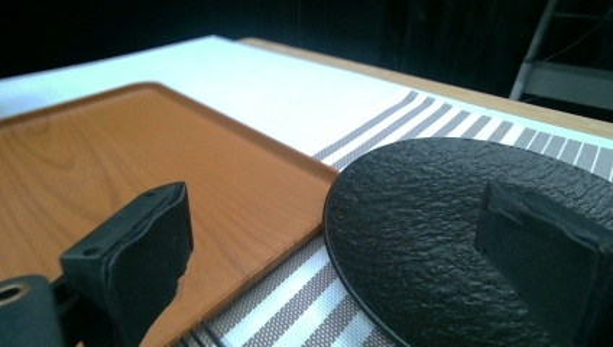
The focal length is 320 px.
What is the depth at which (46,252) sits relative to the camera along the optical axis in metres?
0.210

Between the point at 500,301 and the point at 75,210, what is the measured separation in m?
0.297

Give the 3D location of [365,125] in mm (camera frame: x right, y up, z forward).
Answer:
(65, 53, 348)

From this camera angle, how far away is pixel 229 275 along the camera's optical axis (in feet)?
0.627

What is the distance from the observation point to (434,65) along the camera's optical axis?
5.312 ft

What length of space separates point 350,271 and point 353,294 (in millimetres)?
15

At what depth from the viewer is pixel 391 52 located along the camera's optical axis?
160.9cm

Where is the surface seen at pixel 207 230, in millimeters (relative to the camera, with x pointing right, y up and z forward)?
(-70, -41, 223)

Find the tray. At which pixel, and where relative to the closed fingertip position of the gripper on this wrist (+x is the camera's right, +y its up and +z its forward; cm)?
(109, 158), offset (-20.0, 2.1, 19.1)

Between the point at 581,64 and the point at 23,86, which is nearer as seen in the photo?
the point at 23,86

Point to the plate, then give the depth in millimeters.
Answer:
(434, 217), 217 millimeters

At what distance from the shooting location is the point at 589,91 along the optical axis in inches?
49.20

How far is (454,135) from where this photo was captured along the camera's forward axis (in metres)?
0.321

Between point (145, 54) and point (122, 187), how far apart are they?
0.443 m

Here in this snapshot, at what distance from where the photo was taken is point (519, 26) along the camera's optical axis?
1443 mm

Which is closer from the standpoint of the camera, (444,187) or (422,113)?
(444,187)

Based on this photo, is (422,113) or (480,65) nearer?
(422,113)

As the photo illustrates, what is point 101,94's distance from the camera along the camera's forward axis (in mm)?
416

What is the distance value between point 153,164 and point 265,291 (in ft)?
0.590
